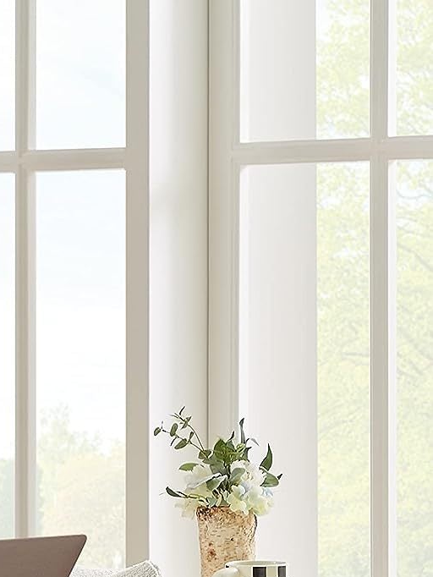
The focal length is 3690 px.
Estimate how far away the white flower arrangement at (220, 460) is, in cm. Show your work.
Endpoints: (166, 487), (278, 487)
True size ≈ 16.8 cm
Size in the image = 278 - 166 = 112 px
Depth = focal length * true size / size in the image = 3690 * 16.8 / 112 = 553.5 cm
